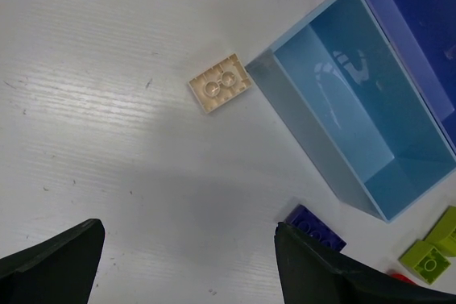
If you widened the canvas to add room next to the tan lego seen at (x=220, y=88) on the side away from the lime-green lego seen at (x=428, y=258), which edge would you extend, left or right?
left
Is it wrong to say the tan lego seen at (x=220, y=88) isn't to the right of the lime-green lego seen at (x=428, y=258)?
no
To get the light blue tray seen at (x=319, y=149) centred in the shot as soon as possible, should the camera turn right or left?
right
